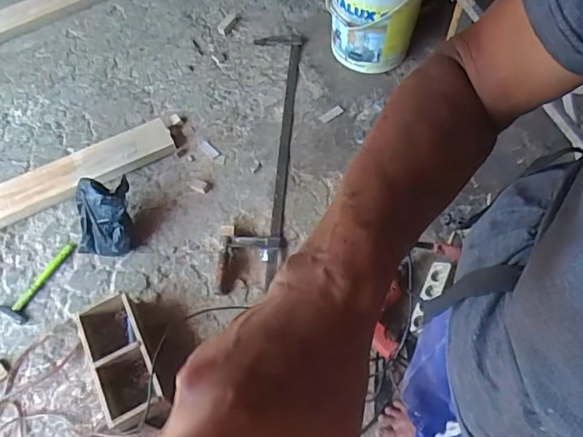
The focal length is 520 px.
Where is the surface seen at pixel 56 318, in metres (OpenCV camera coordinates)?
(-0.599, 0.253, 1.380)

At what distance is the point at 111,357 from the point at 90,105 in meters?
0.872

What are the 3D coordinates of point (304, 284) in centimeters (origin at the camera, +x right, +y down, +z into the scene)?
(0.7, 3.3, 26.4)

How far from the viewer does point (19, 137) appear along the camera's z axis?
1659 millimetres

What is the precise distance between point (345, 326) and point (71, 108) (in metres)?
1.678

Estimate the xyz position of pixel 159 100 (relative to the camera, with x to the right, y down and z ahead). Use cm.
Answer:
(-42.9, -38.5, 171.2)

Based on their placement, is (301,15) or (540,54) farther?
(301,15)

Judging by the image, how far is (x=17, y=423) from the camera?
4.111 feet

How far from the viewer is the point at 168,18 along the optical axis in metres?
1.889

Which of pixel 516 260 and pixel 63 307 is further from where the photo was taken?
pixel 63 307

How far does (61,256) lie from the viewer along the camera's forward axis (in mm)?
1471

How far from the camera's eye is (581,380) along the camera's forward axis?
315 mm

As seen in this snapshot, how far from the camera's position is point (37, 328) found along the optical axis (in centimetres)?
136.8

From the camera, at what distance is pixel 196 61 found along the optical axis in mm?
1786

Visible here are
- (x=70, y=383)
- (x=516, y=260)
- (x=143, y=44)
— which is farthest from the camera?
(x=143, y=44)

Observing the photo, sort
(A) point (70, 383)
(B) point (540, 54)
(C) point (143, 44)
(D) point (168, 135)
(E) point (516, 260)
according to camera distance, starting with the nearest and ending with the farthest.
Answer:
(B) point (540, 54)
(E) point (516, 260)
(A) point (70, 383)
(D) point (168, 135)
(C) point (143, 44)

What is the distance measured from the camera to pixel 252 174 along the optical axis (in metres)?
1.555

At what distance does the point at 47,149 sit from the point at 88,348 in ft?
2.299

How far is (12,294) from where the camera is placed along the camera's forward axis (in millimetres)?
1412

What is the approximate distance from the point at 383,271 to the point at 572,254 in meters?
0.109

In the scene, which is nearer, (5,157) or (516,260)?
(516,260)

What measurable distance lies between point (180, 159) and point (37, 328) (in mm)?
597

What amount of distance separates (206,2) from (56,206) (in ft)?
3.052
